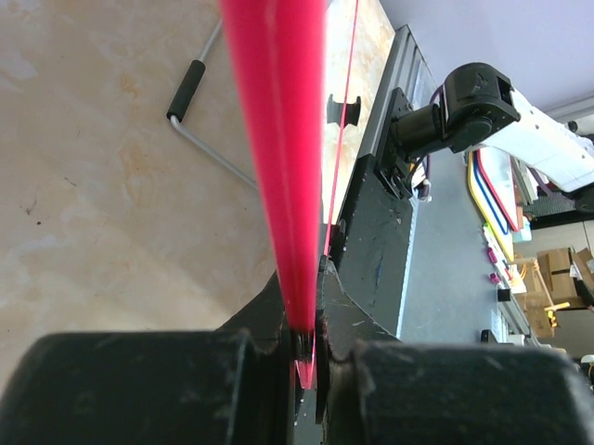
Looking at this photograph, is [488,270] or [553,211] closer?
[488,270]

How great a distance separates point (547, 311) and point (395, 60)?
2693 millimetres

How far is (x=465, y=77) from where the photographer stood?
16.57 inches

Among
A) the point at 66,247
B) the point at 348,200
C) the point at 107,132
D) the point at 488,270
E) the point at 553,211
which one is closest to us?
the point at 66,247

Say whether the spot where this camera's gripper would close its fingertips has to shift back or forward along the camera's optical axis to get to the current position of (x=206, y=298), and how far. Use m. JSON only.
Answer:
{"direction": "forward", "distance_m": 0.080}

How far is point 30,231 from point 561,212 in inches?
202.60

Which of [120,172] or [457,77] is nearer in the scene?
[120,172]

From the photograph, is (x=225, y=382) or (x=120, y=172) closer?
(x=225, y=382)

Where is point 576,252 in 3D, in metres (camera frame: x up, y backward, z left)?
(-0.309, -3.756, -2.884)

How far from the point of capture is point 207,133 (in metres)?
0.258

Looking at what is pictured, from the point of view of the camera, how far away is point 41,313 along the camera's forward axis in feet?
0.530

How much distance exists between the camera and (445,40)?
0.701 m

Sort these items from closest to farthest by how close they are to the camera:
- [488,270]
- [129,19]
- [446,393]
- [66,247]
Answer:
[446,393] → [66,247] → [129,19] → [488,270]

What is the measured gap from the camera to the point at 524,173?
1271 millimetres

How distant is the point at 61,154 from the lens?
18.2cm

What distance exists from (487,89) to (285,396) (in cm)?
43.7

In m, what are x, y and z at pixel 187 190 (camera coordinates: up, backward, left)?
(0.021, -0.235, 0.074)

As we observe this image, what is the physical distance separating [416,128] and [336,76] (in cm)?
12.9

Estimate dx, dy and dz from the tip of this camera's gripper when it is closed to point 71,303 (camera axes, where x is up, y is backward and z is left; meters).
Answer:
(-0.019, -0.022, 0.111)

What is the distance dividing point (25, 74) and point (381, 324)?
1.154 feet

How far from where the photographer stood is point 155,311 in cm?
20.3

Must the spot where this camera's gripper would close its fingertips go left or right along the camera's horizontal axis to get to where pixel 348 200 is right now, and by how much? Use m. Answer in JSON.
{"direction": "right", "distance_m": 0.051}

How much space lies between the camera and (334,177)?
380 millimetres

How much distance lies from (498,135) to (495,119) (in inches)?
1.53

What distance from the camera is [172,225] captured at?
0.725ft

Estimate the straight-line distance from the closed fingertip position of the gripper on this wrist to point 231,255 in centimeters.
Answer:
11.4

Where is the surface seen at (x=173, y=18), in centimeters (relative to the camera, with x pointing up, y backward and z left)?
(14.5, -25.4, 9.1)
